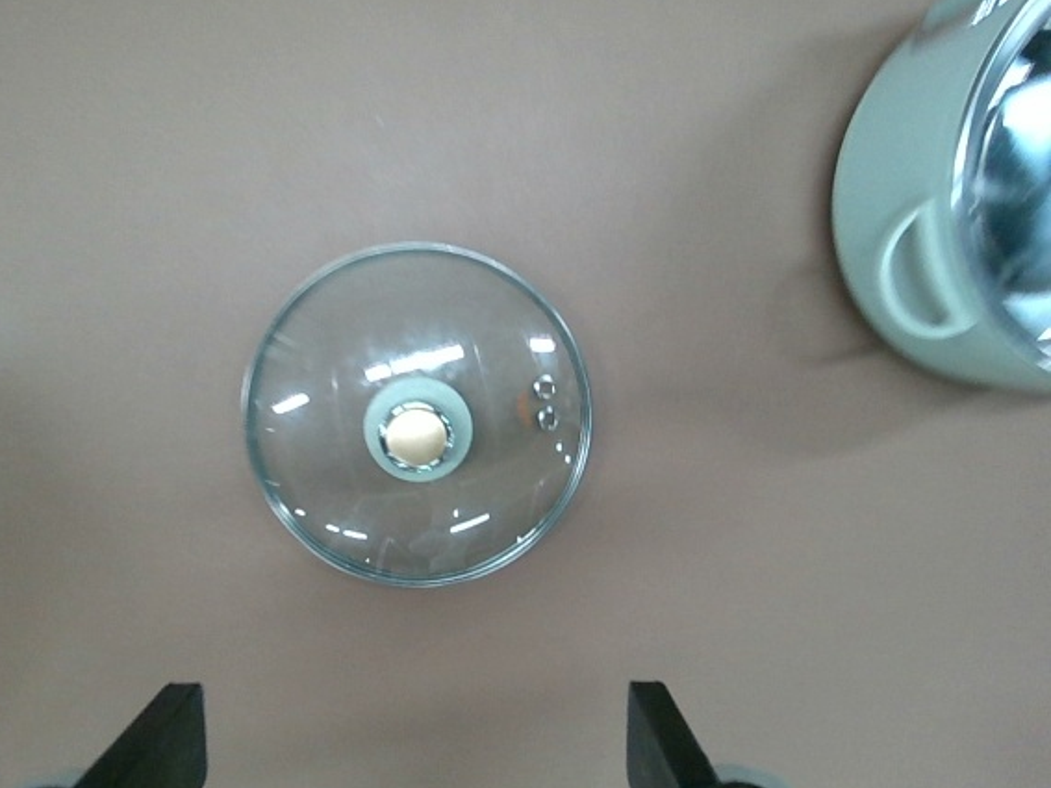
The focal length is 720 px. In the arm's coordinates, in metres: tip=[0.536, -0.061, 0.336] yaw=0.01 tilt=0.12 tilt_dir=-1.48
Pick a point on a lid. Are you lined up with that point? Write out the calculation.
Lid: at (416, 436)
Spot straight below the gripper: (442, 425)
Gap right in the picture ≈ -0.016 m
Gap up in the picture ≈ -0.007 m
Picture right, in the arm's axes = (cos(yaw), sin(yaw)) = (cos(0.01), sin(0.01)) = (1.000, 0.010)
Picture up, in the arm's axes = (-sin(yaw), cos(yaw)) = (-0.010, 1.000)
Move = gap right × picture right + gap up × picture up = -0.016 × (1.000, 0.010) + (-0.007) × (-0.010, 1.000) = (-0.016, -0.007) m
New position = tip + move = (0.536, -0.061) + (-0.016, -0.007) = (0.520, -0.068) m
Distance to move = √((-0.016)² + (-0.007)²) = 0.017 m
Lined up (within 0.02 m)? 0.017 < 0.02, so yes
